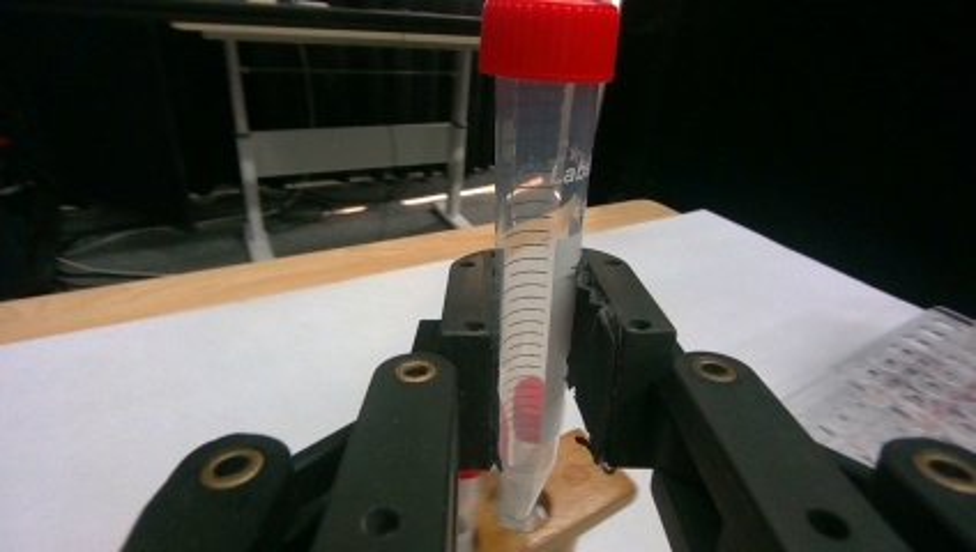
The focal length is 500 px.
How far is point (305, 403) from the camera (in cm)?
31.9
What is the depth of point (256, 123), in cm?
176.5
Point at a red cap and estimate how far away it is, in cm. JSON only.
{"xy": [546, 37], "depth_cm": 6.5}
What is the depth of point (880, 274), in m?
0.975
